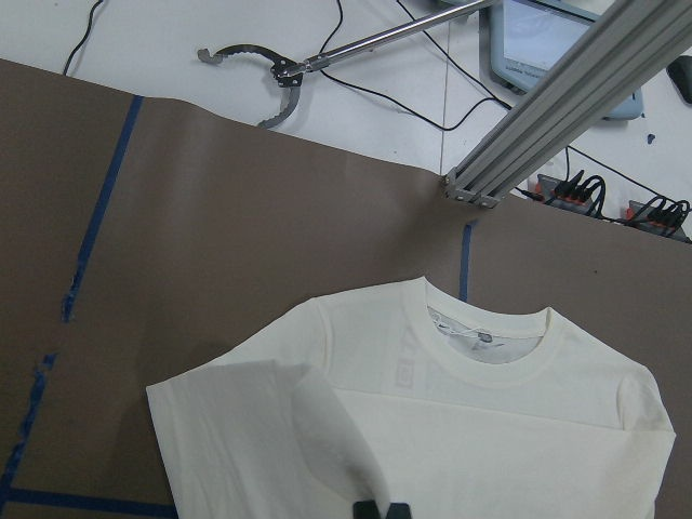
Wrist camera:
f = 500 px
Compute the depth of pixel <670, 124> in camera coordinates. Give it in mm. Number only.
945

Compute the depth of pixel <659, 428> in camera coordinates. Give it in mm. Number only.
594

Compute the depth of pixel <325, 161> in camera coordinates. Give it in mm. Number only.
587

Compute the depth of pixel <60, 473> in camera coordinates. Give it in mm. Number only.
414

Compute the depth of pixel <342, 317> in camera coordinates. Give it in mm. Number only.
529

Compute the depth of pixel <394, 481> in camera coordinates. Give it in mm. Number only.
485

